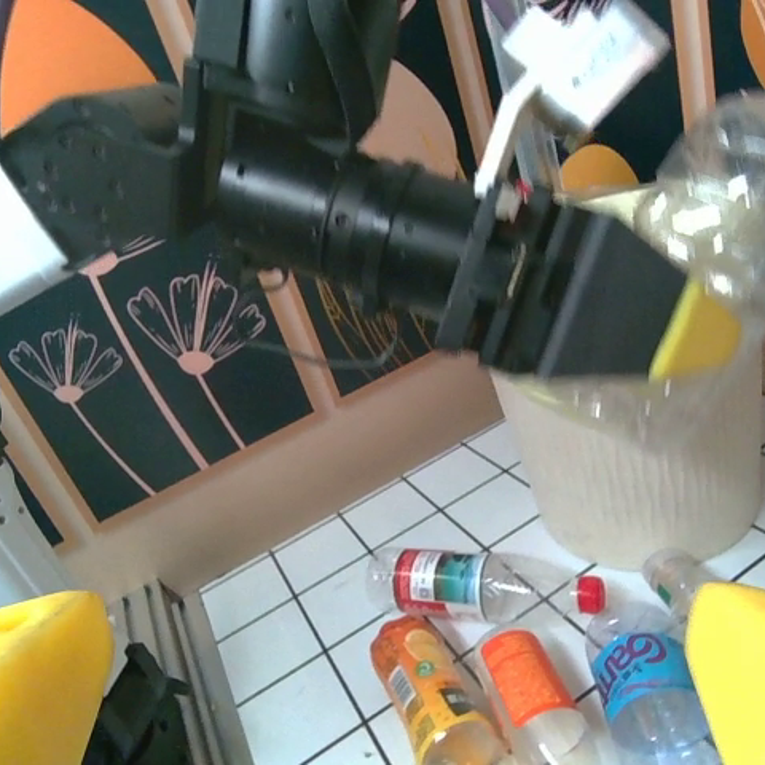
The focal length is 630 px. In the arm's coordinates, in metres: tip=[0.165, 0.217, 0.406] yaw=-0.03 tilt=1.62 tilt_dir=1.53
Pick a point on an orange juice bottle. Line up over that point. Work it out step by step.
Orange juice bottle: at (450, 732)
Where the gripper would land: below the picture
Offset right in the picture: about -0.058 m
Offset up in the picture: about 0.238 m
Picture right, in the arm's axes = (cos(yaw), sin(yaw)) = (cos(-0.03), sin(-0.03)) = (1.000, -0.030)
Picture up, in the arm's axes = (-sin(yaw), cos(yaw)) = (0.030, 1.000)
Move = offset right * picture right + offset up * picture up = -0.058 * (1.000, -0.030) + 0.238 * (0.030, 1.000) = (-0.051, 0.240) m
New position = tip + move = (0.165, 0.217) + (-0.051, 0.240) = (0.114, 0.457) m
Length of the move = sqrt((-0.051)^2 + 0.240^2) = 0.245 m
Lined up before the move (within 0.02 m)? 0.245 >= 0.02, so no
